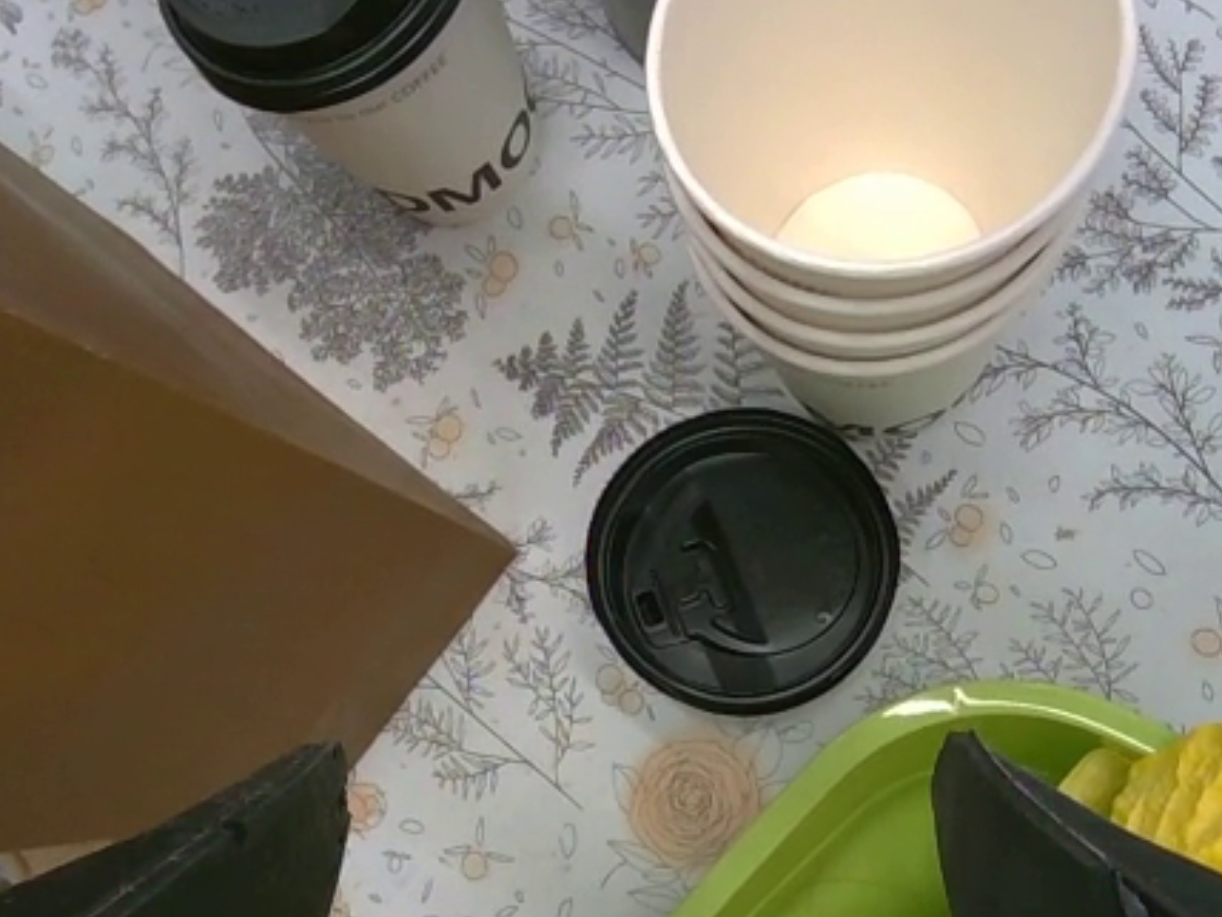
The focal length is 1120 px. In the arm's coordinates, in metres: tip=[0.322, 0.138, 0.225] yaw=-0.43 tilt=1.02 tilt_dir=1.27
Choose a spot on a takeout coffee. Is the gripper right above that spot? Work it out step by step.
Takeout coffee: at (368, 35)
Spot straight below the gripper: (786, 775)
Gap right in the picture ~ -0.091 m
Gap up in the picture ~ 0.186 m
Picture right, in the arm's axes = (cos(yaw), sin(yaw)) = (cos(-0.43), sin(-0.43)) = (0.909, -0.417)
Picture up, in the arm's axes = (-sin(yaw), cos(yaw)) = (0.417, 0.909)
Move = gap right * picture right + gap up * picture up = -0.091 * (0.909, -0.417) + 0.186 * (0.417, 0.909) = (-0.005, 0.207) m
Target = tip + move = (0.322, 0.138) + (-0.005, 0.207) = (0.317, 0.345) m
Length of the move = sqrt((-0.005)**2 + 0.207**2) = 0.207 m
Lined up (within 0.02 m)? 0.207 >= 0.02, so no
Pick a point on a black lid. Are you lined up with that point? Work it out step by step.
Black lid: at (742, 542)
Spot straight below the gripper: (786, 775)
Gap right in the picture ~ -0.010 m
Gap up in the picture ~ 0.070 m
Picture right, in the arm's axes = (cos(yaw), sin(yaw)) = (cos(-0.43), sin(-0.43)) = (0.909, -0.417)
Picture up, in the arm's axes = (-sin(yaw), cos(yaw)) = (0.417, 0.909)
Move = gap right * picture right + gap up * picture up = -0.010 * (0.909, -0.417) + 0.070 * (0.417, 0.909) = (0.020, 0.068) m
Target = tip + move = (0.322, 0.138) + (0.020, 0.068) = (0.342, 0.206) m
Length of the move = sqrt(0.020**2 + 0.068**2) = 0.071 m
Lined up (within 0.02 m)? 0.071 >= 0.02, so no
